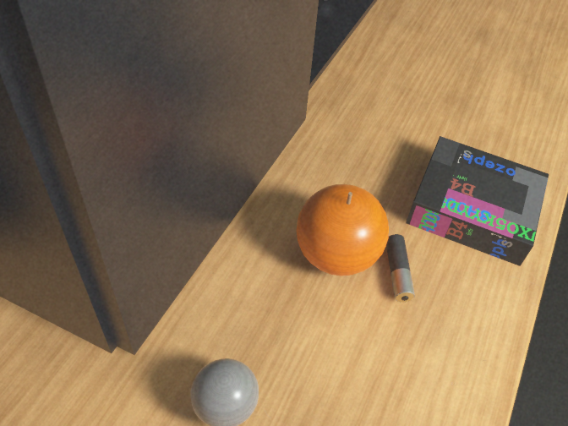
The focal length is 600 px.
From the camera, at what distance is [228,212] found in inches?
17.45

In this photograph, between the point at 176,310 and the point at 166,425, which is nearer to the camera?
the point at 166,425

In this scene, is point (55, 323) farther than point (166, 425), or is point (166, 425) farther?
point (55, 323)

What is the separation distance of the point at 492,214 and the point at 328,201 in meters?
0.132

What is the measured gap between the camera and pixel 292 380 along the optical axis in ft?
1.265

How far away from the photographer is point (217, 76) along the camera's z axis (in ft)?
1.104

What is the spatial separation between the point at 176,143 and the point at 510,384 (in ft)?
0.865

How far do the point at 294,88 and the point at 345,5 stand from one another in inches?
8.44

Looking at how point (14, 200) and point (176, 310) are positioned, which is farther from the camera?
point (176, 310)

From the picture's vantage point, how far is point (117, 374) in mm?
384

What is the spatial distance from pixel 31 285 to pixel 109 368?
0.071 metres

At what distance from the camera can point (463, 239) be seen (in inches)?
17.84

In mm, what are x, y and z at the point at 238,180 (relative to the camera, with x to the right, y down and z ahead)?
(-32, -23, 436)

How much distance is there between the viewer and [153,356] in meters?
0.392

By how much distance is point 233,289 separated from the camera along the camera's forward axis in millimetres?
425

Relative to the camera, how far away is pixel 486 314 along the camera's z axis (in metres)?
0.422

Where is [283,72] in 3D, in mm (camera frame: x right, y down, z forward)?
(0, -100, 431)
